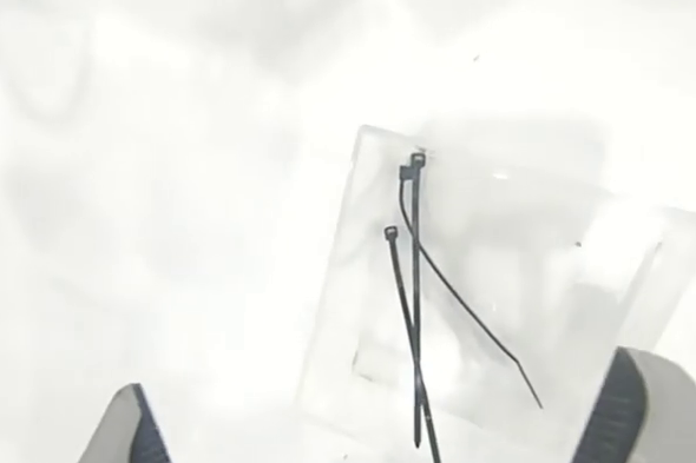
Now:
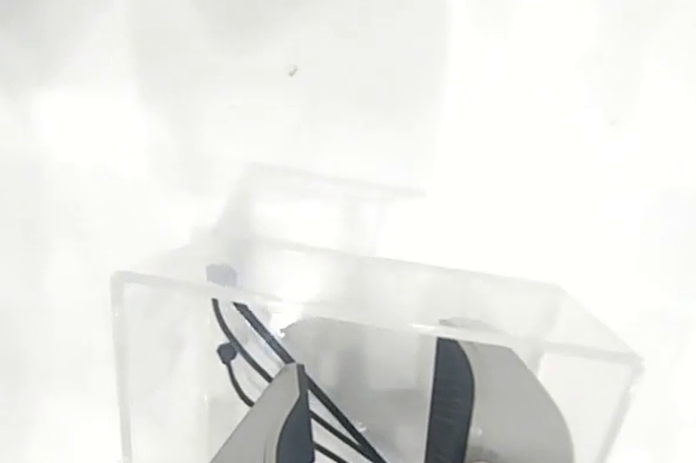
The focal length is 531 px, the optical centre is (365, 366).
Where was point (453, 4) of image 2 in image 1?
[597, 0]
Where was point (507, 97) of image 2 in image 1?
[637, 63]
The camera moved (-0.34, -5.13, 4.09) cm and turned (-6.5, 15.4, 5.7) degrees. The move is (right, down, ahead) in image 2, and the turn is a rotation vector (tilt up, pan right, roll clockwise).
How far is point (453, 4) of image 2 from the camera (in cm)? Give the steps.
Match in image 1: (597, 0)
Lens distortion: small
Without the rotation = (597, 0) rotated by (6.5, -15.4, -5.7) degrees = (415, -81)
Parallax in y = -81 - 4 = -85 px
Pixels from centre = -81 - 366 = -447 px
Depth = (focal length × move down - pixels from centre × move ahead) / parallax = (531 × (-5.13) - (-447) × 4.09) / (-85) = (-2724.03 - (-1828.23)) / (-85) = -895.8 / (-85) = 10.5 cm
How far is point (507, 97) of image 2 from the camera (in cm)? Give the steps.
Match in image 1: (637, 63)
Lens distortion: small
Without the rotation = (637, 63) rotated by (6.5, -15.4, -5.7) degrees = (456, -9)
Parallax in y = -9 - 97 = -106 px
Pixels from centre = -9 - 366 = -375 px
Depth = (focal length × move down - pixels from centre × move ahead) / parallax = (531 × (-5.13) - (-375) × 4.09) / (-106) = (-2724.03 - (-1533.75)) / (-106) = -1190.28 / (-106) = 11.2 cm
